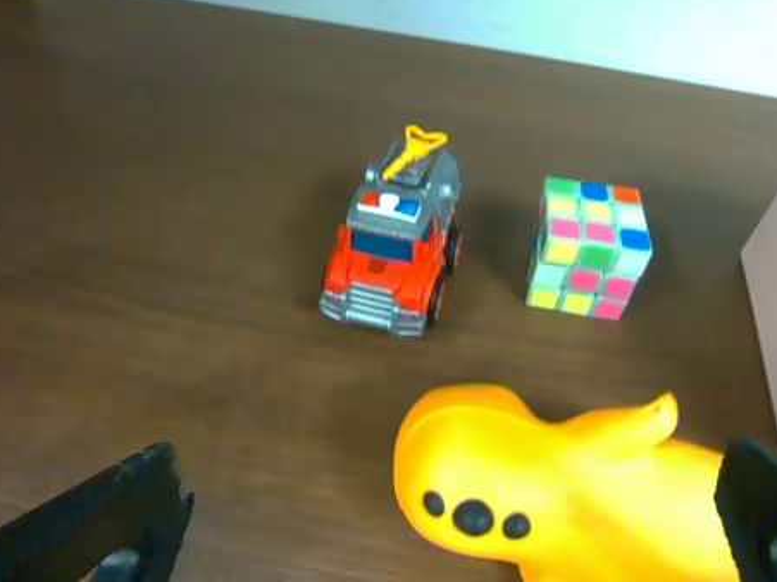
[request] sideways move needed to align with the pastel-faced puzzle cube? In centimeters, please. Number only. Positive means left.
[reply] -7.0
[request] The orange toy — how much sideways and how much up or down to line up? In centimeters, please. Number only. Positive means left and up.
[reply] (-4.0, -8.1)
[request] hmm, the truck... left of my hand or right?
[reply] left
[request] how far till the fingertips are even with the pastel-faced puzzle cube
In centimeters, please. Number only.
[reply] 20.0
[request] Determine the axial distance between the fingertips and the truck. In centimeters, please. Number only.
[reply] 18.0
